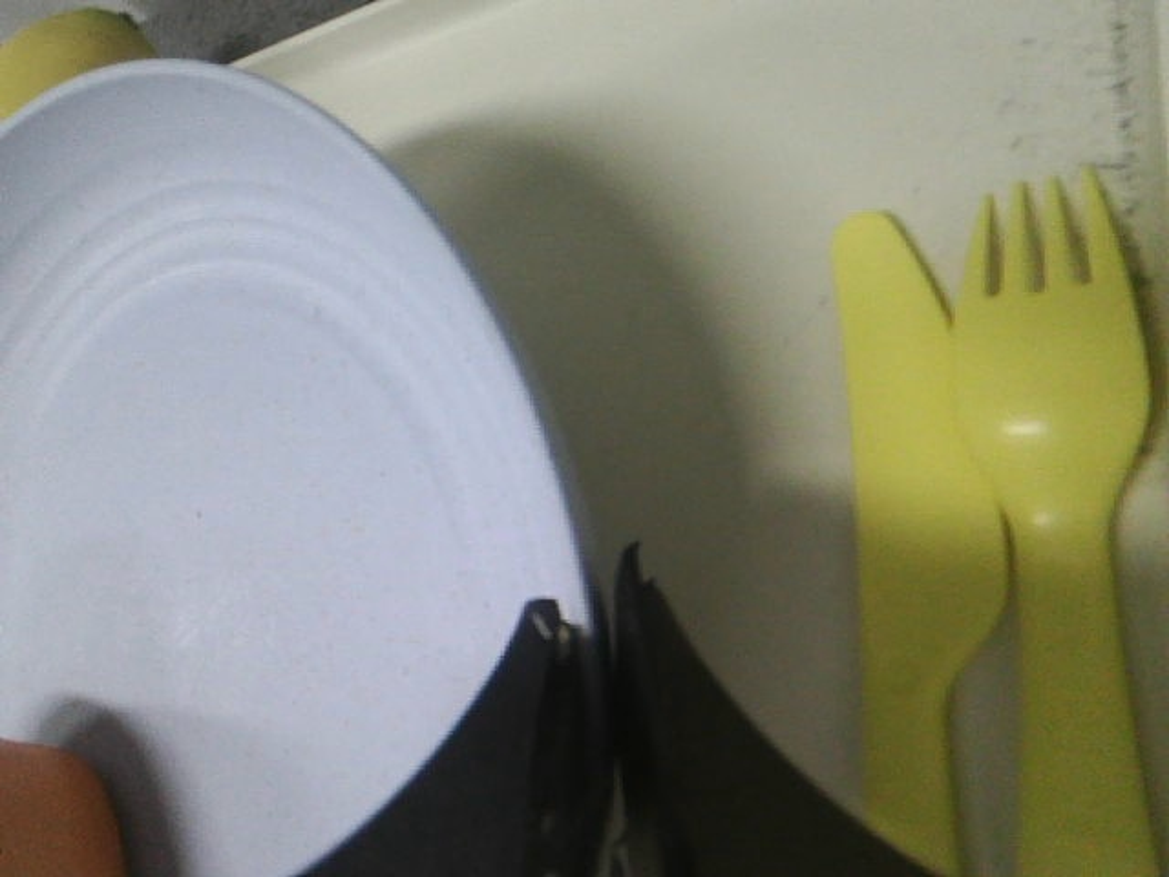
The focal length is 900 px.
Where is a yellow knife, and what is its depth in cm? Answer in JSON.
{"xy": [914, 530], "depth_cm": 13.9}
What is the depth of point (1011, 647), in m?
0.129
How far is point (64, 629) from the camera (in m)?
0.208
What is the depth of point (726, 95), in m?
0.184
